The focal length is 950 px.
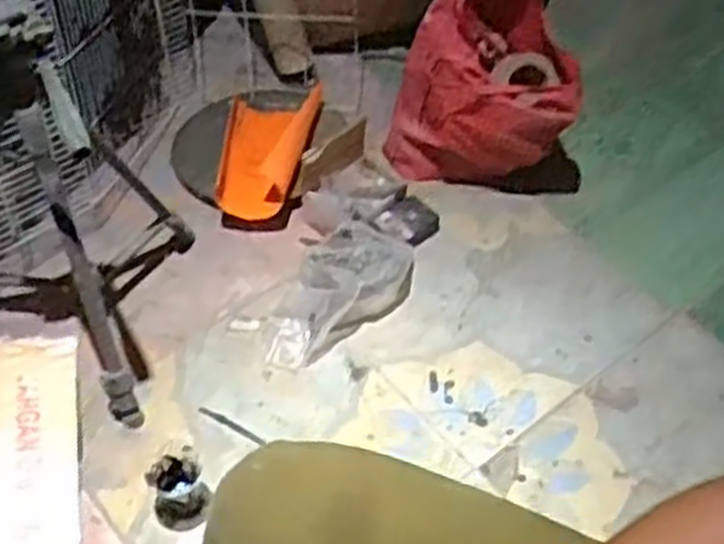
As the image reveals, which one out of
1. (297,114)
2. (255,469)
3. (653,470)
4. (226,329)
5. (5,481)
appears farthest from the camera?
(297,114)

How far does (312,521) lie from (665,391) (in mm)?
854

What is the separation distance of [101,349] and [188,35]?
0.57m

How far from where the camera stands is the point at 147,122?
59.29 inches

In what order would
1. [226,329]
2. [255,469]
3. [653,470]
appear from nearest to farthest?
1. [255,469]
2. [653,470]
3. [226,329]

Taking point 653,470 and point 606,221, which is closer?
point 653,470

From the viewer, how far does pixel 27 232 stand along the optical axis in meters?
1.27

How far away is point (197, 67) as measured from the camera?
5.162 feet

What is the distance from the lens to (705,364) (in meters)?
1.25

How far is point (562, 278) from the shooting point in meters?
1.41

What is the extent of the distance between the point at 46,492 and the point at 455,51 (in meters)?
0.92

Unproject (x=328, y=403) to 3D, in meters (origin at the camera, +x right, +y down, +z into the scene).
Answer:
(-0.044, 0.172, 1.244)

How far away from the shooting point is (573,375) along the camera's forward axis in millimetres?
1296

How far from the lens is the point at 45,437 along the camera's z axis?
748 millimetres

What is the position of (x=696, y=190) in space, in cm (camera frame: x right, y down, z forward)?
(53.1, -13.0, 152.2)

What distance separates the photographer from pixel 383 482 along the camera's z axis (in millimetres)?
528

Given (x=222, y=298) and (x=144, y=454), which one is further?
(x=222, y=298)

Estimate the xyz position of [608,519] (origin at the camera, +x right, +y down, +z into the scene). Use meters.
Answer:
(0.301, 0.302, 1.172)

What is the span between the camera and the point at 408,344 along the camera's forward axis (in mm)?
1310

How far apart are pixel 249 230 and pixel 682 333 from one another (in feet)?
2.06

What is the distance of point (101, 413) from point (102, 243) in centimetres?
31.0

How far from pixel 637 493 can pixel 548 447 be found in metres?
0.12

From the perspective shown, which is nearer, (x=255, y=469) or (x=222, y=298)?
(x=255, y=469)
